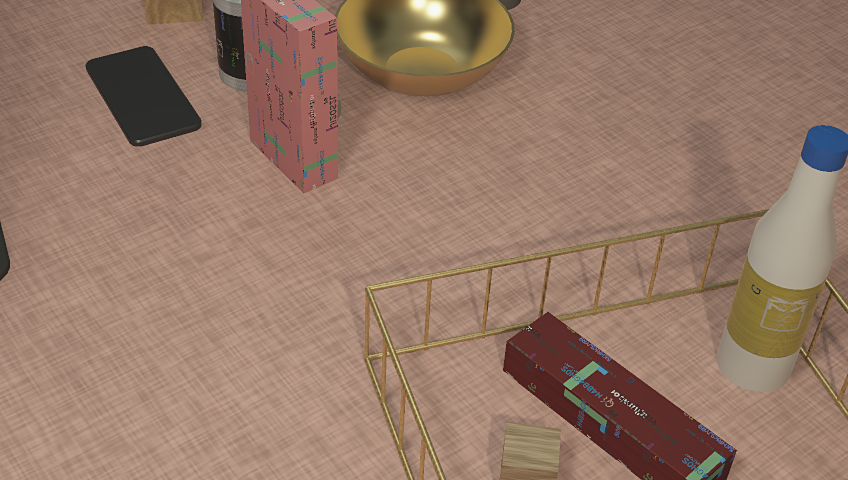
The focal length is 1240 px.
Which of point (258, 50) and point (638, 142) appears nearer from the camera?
point (258, 50)

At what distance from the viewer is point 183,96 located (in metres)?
1.217

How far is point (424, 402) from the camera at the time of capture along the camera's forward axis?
0.957m

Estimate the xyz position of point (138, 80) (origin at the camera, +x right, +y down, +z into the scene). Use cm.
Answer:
(-28.5, -15.9, 123.3)

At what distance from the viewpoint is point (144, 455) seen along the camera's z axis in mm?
909

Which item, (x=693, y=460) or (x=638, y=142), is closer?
(x=693, y=460)

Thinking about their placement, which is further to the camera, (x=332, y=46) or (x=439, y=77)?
(x=439, y=77)

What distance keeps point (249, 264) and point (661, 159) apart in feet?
1.350

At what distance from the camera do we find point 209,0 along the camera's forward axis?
1.361 m

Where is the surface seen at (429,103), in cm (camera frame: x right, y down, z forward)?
(0.6, -13.7, 124.0)

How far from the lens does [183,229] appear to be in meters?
1.089

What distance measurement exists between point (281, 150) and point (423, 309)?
21.6 centimetres

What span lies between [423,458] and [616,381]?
0.173m

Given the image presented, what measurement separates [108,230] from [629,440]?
0.489m

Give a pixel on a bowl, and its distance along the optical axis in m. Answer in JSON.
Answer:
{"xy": [424, 42], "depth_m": 1.309}

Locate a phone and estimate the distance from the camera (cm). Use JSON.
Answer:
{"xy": [143, 96], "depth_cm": 121.5}

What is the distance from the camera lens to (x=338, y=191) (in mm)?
1135

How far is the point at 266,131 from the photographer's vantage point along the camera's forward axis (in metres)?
1.142

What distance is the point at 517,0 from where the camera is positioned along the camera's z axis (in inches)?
54.09
